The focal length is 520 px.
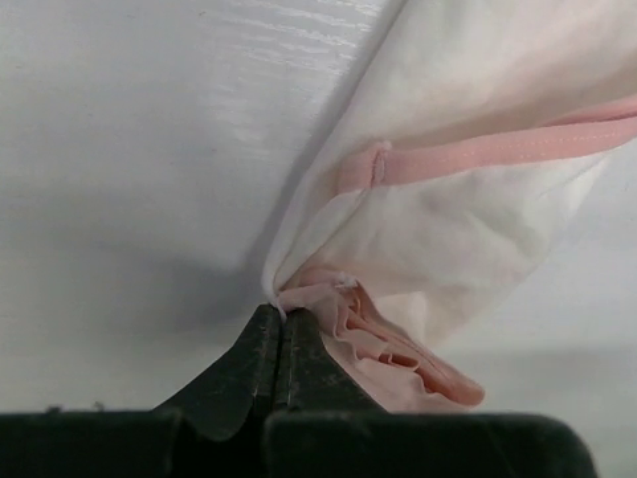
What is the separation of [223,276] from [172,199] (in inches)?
1.14

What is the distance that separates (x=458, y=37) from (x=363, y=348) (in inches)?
3.52

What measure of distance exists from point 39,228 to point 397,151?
0.306ft

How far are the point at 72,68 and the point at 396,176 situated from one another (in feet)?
0.28

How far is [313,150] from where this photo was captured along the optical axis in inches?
5.36

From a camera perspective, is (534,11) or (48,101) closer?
(48,101)

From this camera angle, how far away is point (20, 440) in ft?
0.10

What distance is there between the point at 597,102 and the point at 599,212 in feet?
0.16

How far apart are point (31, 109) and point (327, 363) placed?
0.265ft

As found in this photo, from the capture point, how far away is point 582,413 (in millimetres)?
278

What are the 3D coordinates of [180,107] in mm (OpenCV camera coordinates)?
(-31, -30, 118)

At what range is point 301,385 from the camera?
0.280 ft

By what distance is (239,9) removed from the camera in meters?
0.11

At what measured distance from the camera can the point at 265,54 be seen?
11.9cm

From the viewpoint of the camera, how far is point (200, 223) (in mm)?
136

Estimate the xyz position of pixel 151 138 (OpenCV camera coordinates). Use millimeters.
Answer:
(-39, -23, 119)

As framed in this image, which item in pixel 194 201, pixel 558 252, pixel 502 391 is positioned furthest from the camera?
pixel 502 391

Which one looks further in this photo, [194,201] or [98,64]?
[194,201]

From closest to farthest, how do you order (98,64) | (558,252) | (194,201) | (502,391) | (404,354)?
(98,64)
(194,201)
(404,354)
(558,252)
(502,391)

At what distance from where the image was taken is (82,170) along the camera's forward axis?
0.386 ft

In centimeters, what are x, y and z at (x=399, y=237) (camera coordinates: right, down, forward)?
(2.4, 0.0, 15.7)

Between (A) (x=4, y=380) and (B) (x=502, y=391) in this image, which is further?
(B) (x=502, y=391)

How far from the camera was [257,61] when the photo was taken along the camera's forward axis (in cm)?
11.9
